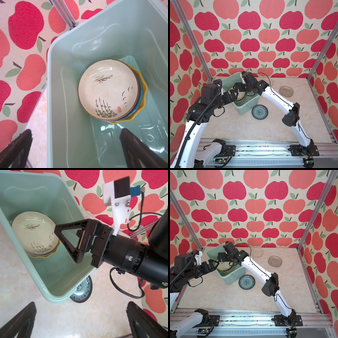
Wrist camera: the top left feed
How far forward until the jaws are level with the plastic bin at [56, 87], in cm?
Something like 14.5 cm.
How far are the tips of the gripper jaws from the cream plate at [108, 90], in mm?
Around 234 mm to the cream plate at [108, 90].
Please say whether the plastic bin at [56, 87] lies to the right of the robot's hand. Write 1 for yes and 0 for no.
0
